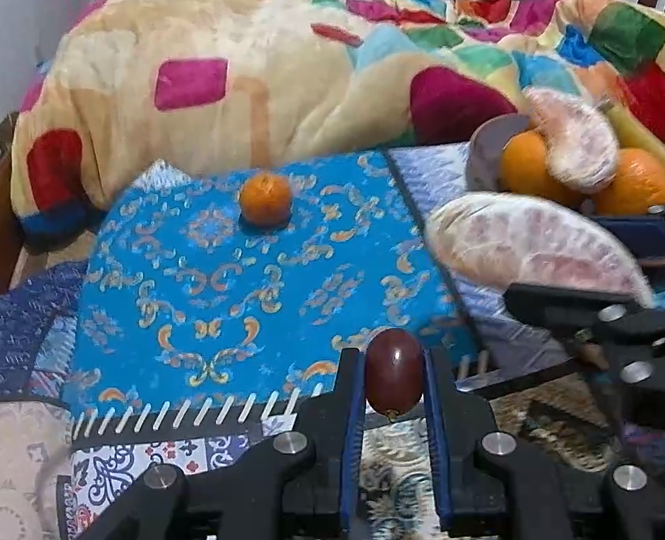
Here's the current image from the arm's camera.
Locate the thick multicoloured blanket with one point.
283,83

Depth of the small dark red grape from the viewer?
Roughly 4.6 in

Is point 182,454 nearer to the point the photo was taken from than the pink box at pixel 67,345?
I can't tell, because I don't see any pink box.

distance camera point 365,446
Roughly 6.6 in

